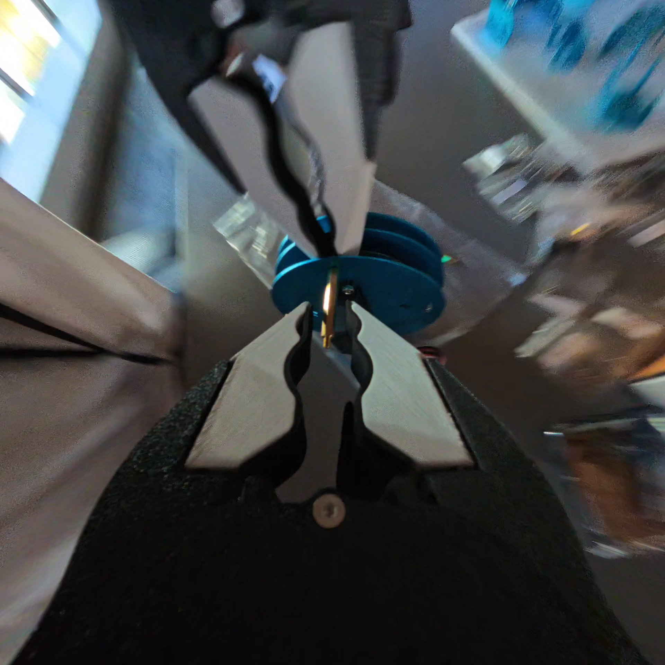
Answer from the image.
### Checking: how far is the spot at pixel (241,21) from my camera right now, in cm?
~9.3cm

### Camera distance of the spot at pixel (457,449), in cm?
~6.6cm

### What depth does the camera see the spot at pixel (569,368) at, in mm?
~208mm

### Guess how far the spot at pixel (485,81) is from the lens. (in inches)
~13.3in

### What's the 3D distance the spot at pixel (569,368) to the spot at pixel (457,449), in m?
~0.204m

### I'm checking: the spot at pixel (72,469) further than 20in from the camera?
No

